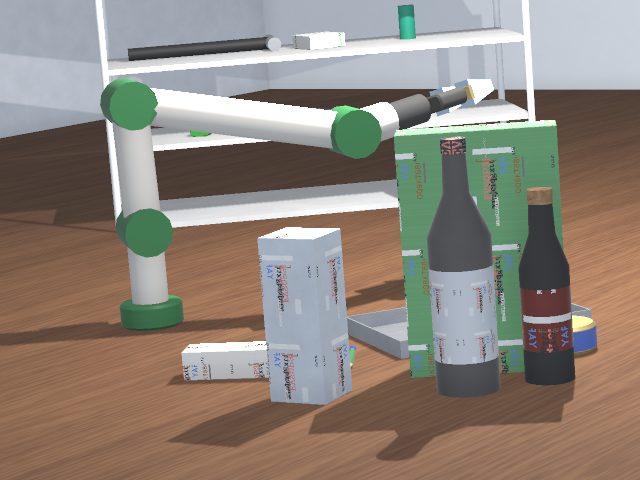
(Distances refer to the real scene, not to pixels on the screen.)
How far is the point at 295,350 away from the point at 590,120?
2.690 metres

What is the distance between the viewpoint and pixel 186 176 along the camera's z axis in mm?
4333

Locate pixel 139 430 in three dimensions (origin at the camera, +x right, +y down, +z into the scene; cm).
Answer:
(-20.8, 22.0, 218.8)

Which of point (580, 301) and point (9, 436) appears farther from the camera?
point (580, 301)

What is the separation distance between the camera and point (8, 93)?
5.475 metres

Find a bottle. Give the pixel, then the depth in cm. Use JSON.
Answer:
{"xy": [462, 285], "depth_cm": 219.8}

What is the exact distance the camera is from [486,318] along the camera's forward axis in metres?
2.213

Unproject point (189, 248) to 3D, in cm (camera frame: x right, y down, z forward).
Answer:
(-23.2, 1.5, 337.8)

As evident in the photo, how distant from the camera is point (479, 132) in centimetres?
226.9

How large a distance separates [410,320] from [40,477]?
1.719ft

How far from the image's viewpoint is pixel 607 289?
2759mm

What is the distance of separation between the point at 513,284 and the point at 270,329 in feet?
0.988

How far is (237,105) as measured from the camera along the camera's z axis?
105.68 inches

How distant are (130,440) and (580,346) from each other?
23.47 inches

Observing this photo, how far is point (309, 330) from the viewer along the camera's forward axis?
7.303ft

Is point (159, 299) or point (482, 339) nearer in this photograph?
point (482, 339)

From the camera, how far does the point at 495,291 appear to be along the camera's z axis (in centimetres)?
230.1

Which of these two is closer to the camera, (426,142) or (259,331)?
(426,142)
